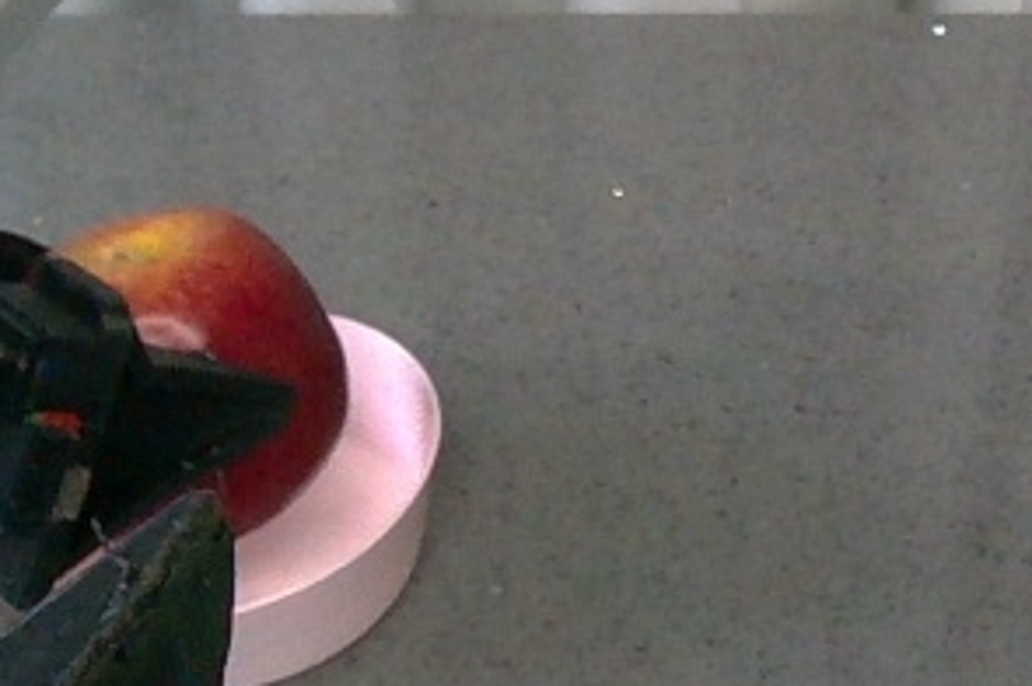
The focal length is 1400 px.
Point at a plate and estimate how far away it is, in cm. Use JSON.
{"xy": [330, 589], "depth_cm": 35.8}
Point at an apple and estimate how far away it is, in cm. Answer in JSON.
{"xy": [208, 288], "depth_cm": 35.2}
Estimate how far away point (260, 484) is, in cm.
36.0
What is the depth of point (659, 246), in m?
0.55
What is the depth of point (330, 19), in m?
0.73
